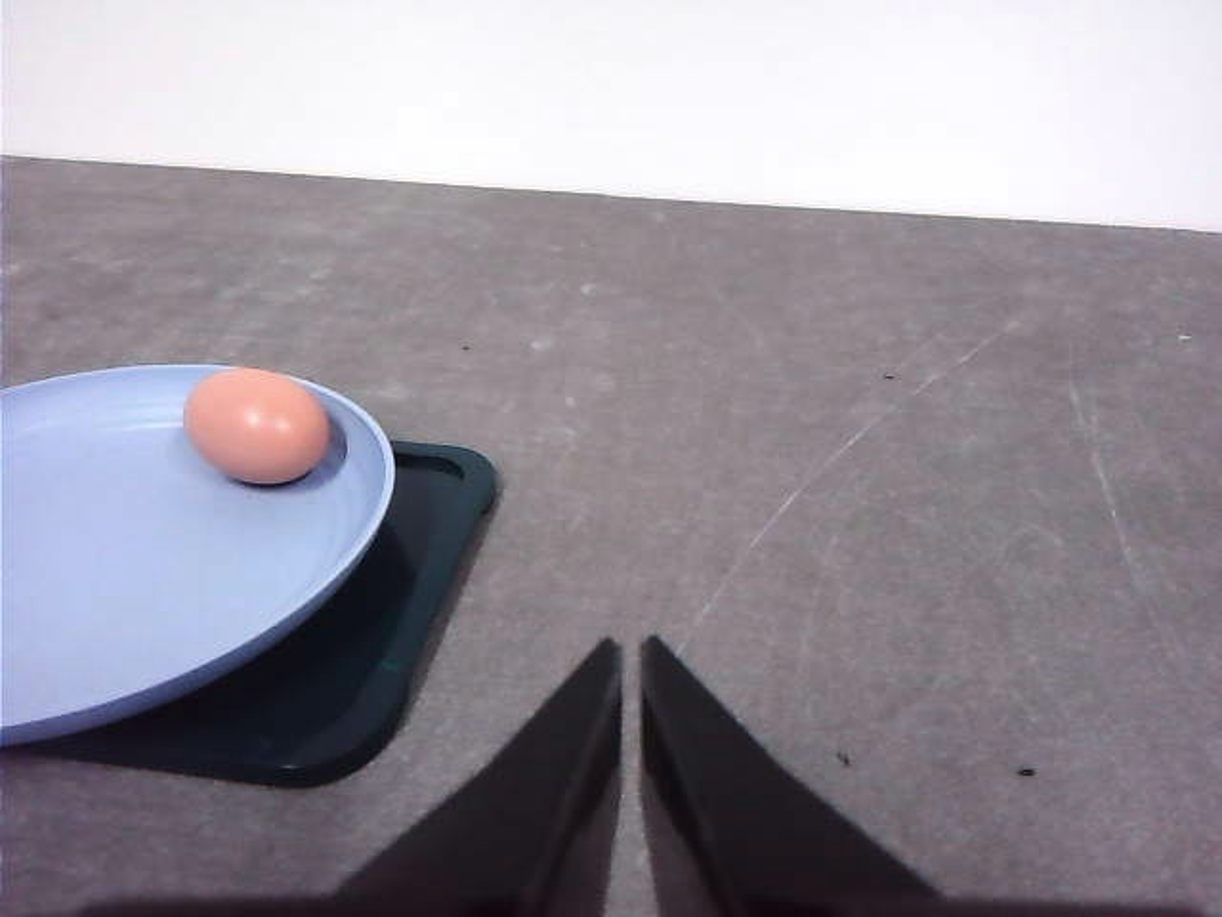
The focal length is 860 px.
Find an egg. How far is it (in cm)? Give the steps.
Pixel: (260, 428)
Opposite edges: (255, 369), (255, 482)
Size in the image = 482 − 369 = 113 px
Real size ≈ 4.4 cm
Depth = focal length × real size / size in the image = 860 × 4.4 / 113 = 33.5 cm
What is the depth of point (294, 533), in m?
0.32
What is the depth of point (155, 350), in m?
0.45
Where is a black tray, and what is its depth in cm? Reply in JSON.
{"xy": [308, 711], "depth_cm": 25.6}
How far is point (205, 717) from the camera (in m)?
0.25
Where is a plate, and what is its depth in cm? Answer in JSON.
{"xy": [155, 572], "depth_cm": 29.9}
